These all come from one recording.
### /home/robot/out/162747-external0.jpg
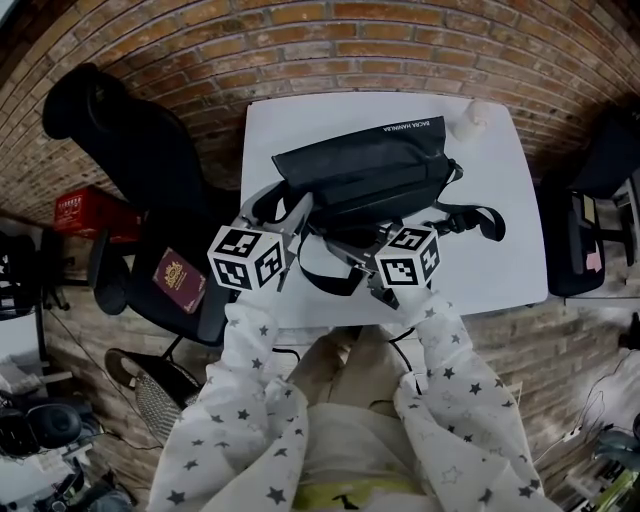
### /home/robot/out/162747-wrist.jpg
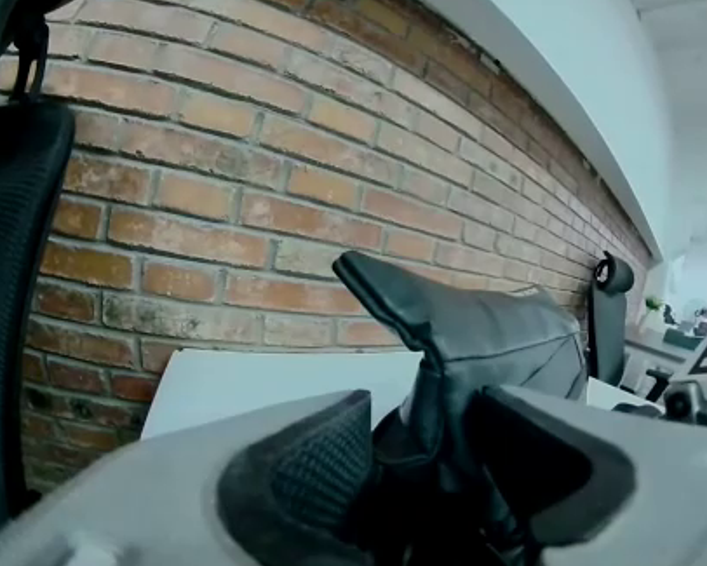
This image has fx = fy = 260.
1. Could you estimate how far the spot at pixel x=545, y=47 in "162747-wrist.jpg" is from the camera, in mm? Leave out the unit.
321
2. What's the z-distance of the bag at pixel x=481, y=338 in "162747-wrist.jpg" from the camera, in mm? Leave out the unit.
106
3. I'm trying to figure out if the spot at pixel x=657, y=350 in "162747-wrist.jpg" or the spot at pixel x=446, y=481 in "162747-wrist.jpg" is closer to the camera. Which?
spot at pixel x=446, y=481 in "162747-wrist.jpg"
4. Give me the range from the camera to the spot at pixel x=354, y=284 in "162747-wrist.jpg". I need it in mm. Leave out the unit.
107
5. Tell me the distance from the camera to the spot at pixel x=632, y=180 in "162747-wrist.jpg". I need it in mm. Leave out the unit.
611
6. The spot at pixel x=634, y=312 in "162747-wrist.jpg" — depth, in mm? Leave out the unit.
1454
